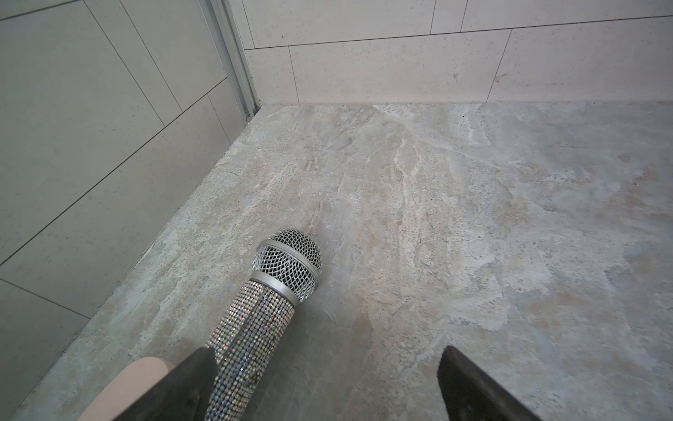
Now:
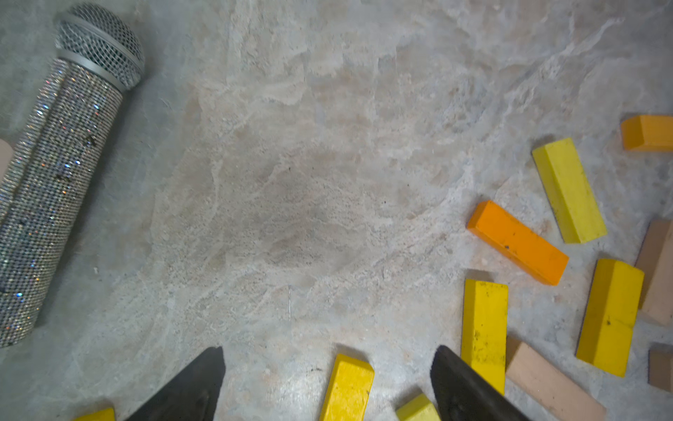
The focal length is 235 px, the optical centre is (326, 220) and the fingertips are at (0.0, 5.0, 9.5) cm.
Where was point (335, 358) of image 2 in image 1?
out of view
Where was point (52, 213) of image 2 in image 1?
out of view
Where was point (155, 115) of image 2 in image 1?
[317, 333]
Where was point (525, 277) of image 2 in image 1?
out of view
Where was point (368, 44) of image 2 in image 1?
[578, 253]
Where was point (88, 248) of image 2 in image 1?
out of view
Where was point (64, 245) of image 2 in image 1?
out of view
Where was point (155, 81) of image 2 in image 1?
[321, 291]
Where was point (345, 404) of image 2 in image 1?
out of view
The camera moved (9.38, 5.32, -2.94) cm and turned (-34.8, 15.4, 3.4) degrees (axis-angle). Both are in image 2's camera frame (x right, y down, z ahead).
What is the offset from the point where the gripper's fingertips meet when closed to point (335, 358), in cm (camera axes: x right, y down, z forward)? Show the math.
In image 1: out of view, so can't triangulate
Estimated depth: about 19.0 cm
Right of the camera: about 0.7 cm
Down from the camera: about 10.4 cm
From the fingertips = (right, down, depth) - fingertips = (0.7, 10.4, 19.0) - (0.0, 5.0, 9.5) = (0.7, 5.4, 9.5) cm
Would the fingertips close on that exact spot? no
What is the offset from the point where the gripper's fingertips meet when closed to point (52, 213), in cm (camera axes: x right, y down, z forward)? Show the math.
In image 1: out of view, so can't triangulate
Estimated depth: about 15.8 cm
Right of the camera = (x - centre x) * depth / focal length = (52 - 326) * 15.8 / 235 = -18.4 cm
Down from the camera = (y - centre y) * depth / focal length = (213 - 220) * 15.8 / 235 = -0.5 cm
From the fingertips = (right, down, depth) - fingertips = (-18.4, -0.5, 15.8) - (0.0, 5.0, 9.5) = (-18.4, -5.5, 6.3) cm
Would the fingertips close on that exact spot? no
